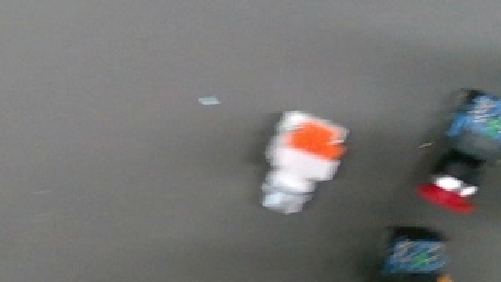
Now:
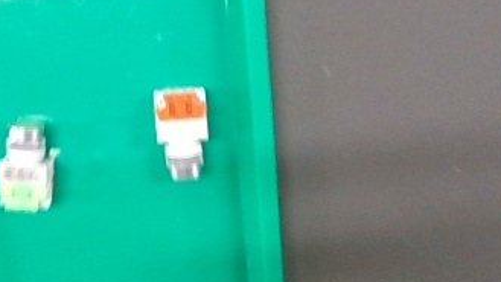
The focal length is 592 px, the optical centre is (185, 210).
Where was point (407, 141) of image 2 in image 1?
out of view
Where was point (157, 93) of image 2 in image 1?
out of view
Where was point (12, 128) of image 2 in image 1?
out of view
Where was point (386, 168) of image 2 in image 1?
out of view
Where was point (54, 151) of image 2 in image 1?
out of view
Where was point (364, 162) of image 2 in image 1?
out of view
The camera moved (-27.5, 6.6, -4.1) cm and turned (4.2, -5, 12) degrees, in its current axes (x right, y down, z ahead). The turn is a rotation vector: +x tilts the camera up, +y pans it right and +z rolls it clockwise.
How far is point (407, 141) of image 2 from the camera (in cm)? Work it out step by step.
Match in image 1: out of view, so can't triangulate
Depth by eye ≈ 45.4 cm
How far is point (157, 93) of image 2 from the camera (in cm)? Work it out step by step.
Match in image 1: out of view, so can't triangulate
Depth by eye ≈ 42.4 cm
